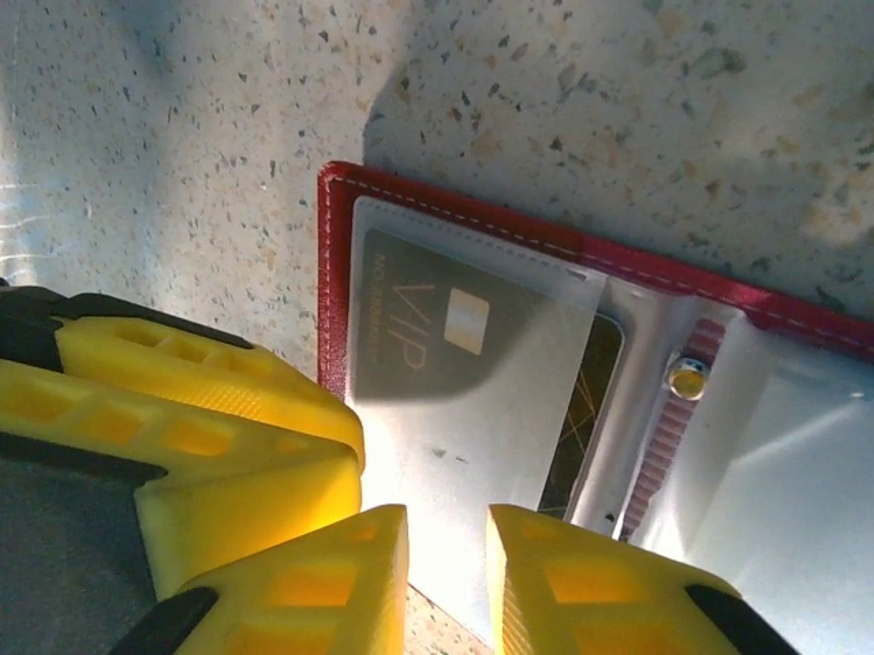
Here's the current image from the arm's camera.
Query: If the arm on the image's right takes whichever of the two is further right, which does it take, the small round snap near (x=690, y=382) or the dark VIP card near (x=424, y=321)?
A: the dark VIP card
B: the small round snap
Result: B
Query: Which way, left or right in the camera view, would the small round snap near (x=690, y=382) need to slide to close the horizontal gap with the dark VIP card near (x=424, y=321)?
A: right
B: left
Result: B
